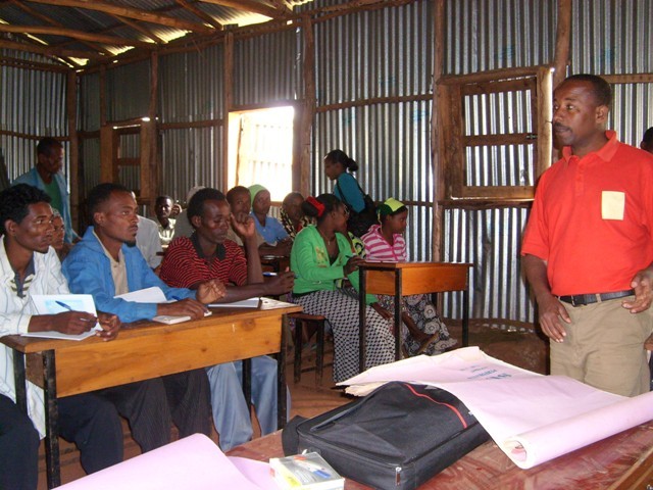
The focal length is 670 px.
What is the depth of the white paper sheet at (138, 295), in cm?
289.6
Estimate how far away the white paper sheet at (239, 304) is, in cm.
320.7
